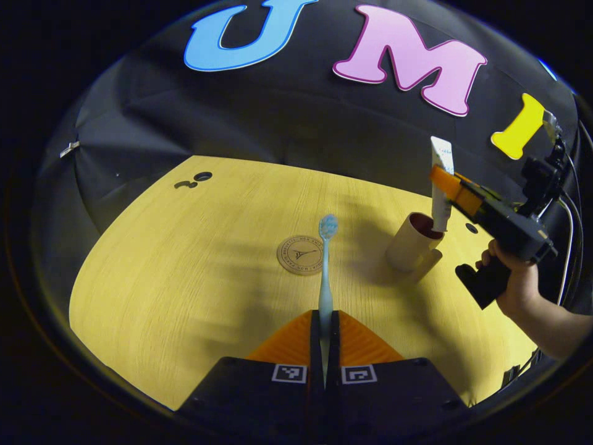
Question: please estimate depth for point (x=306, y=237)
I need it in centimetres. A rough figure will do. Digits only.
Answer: 37

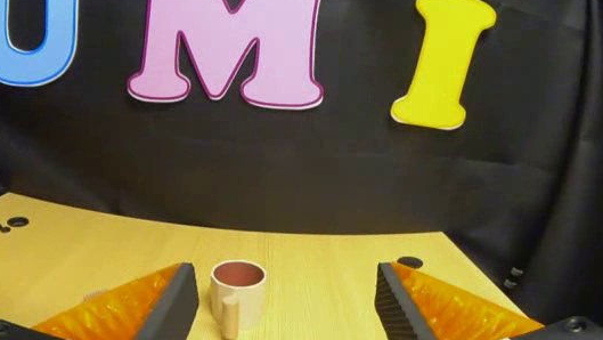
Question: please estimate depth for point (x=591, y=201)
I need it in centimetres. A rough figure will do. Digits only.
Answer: 64

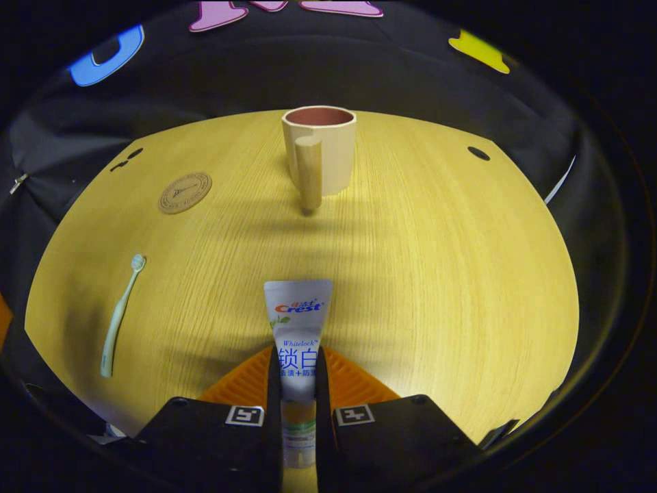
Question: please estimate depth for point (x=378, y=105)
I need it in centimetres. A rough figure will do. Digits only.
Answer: 41

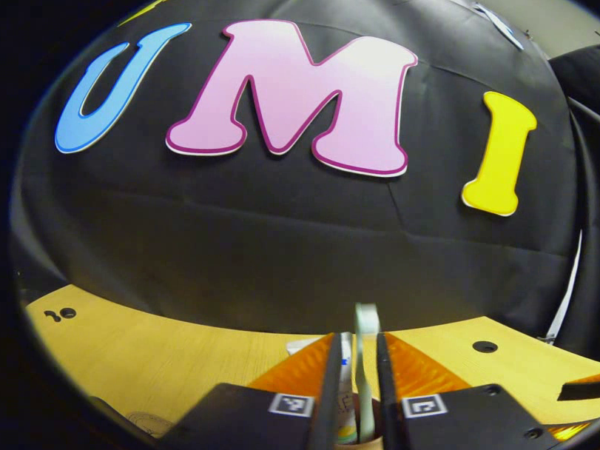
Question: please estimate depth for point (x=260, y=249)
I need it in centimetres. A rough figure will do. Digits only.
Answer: 34

